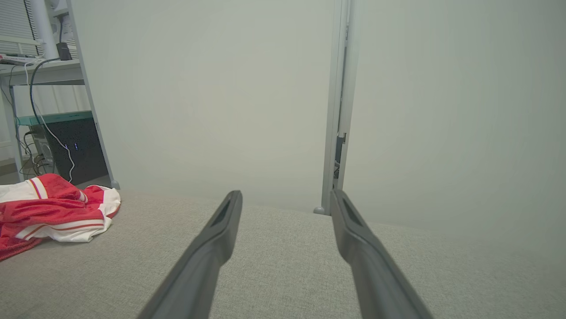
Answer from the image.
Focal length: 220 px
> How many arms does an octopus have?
An octopus has eight arms.
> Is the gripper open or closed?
The gripper is open, with a gap between its two fingers.
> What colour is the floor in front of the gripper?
The floor is a greyish beige.
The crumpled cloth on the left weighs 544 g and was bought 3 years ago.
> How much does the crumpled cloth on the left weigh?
The crumpled cloth weighs 544 g.
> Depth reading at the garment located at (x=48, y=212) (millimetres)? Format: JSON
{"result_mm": 342}
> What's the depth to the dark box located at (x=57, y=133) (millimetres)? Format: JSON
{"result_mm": 1341}
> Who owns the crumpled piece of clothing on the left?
The photo can't tell us who owns the clothing.
